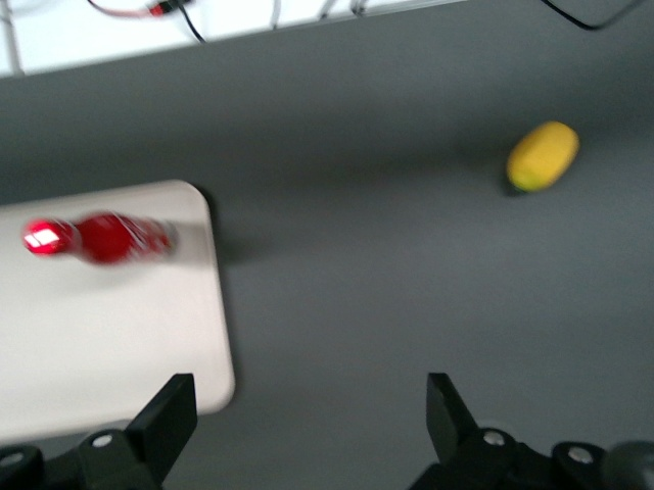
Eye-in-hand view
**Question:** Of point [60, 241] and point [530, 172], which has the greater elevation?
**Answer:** Point [60, 241]

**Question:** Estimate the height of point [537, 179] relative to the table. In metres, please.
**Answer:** 0.037 m

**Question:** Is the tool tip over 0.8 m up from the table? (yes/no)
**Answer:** No

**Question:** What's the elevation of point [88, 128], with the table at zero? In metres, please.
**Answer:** 0.000 m

